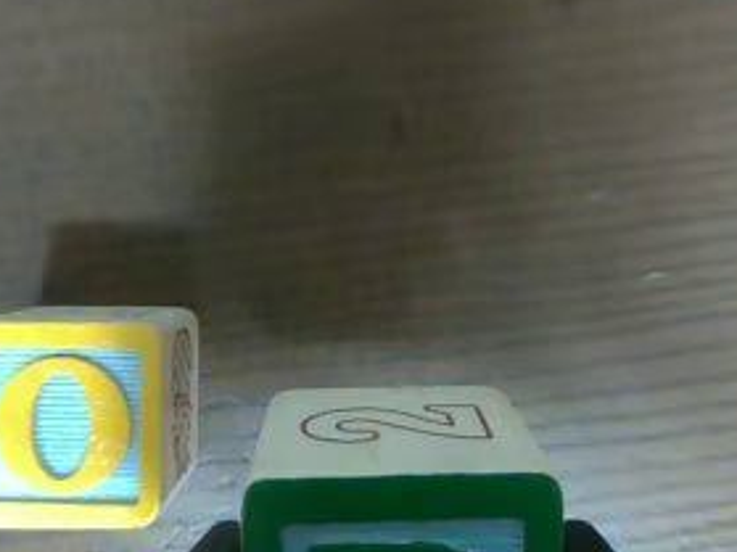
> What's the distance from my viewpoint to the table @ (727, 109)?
approximately 15.3 cm
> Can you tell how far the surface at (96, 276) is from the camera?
approximately 15.3 cm
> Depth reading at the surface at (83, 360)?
approximately 12.3 cm
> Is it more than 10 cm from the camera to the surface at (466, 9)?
yes
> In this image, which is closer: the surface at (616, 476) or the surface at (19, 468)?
the surface at (19, 468)
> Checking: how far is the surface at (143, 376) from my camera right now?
approximately 12.4 cm
